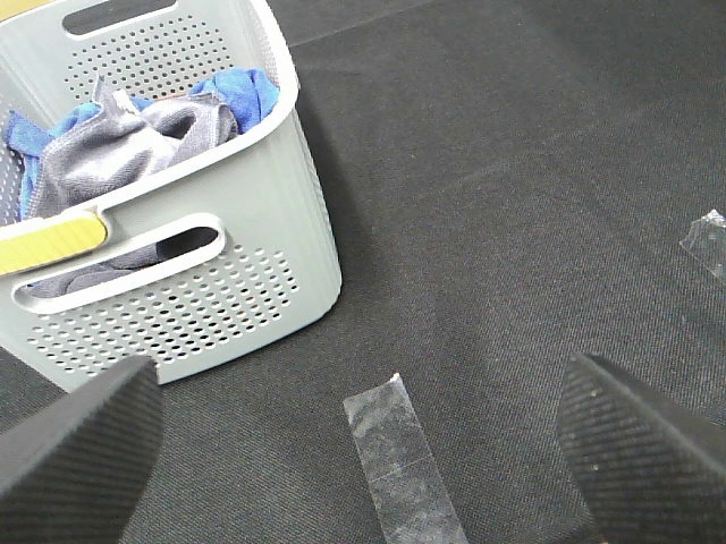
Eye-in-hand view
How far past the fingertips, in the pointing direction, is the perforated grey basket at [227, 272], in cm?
~22.4cm
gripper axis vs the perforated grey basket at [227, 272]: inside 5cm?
no
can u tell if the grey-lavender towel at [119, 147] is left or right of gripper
left
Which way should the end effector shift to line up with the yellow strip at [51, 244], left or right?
left
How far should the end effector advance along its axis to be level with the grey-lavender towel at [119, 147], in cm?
~32.5cm
